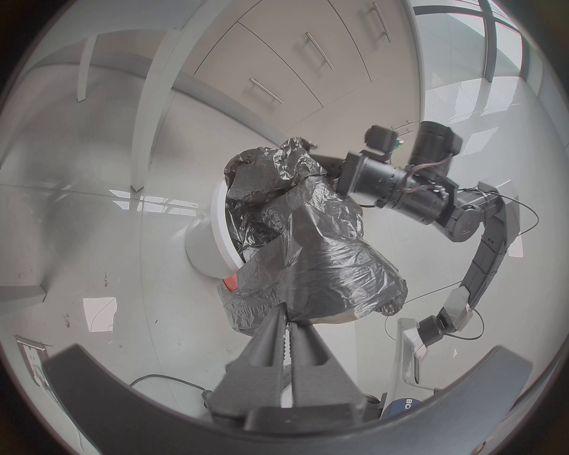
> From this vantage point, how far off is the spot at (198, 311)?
315 mm
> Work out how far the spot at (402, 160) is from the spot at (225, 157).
1199 mm
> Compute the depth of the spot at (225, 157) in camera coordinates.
510 mm
